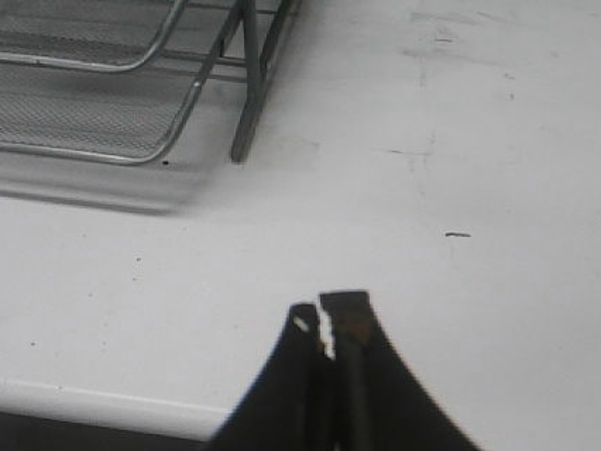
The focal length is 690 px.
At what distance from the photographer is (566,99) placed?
19.79 inches

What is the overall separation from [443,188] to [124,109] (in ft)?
0.786

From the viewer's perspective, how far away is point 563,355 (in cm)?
36.3

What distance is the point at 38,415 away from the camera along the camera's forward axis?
0.364 m

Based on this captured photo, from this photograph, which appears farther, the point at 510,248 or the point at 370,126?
the point at 370,126

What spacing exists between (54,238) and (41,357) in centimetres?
8.2

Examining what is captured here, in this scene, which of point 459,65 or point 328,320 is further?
point 459,65

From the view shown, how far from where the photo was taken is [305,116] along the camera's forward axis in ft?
1.642

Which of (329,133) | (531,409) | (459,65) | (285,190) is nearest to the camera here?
(531,409)

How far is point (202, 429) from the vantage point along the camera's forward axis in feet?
1.152

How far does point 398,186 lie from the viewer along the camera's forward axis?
1.473ft

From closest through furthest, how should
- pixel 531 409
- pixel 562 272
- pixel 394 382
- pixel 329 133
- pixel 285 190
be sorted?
pixel 394 382 < pixel 531 409 < pixel 562 272 < pixel 285 190 < pixel 329 133

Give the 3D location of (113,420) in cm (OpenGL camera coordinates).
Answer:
(-9.2, -9.5, -35.7)

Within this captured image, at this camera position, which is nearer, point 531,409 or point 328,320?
point 328,320

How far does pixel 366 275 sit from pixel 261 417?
12.77 inches

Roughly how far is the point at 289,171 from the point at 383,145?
0.224ft

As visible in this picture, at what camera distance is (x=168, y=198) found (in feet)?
1.475

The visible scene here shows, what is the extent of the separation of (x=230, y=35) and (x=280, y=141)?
81 millimetres

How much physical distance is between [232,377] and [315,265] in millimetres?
82

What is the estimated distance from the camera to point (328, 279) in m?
0.402

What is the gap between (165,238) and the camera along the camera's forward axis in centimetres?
42.7

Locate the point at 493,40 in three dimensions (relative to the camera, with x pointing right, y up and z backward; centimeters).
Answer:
(15.8, 15.2, -55.5)

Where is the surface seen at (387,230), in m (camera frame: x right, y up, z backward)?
(0.053, -0.003, -0.425)
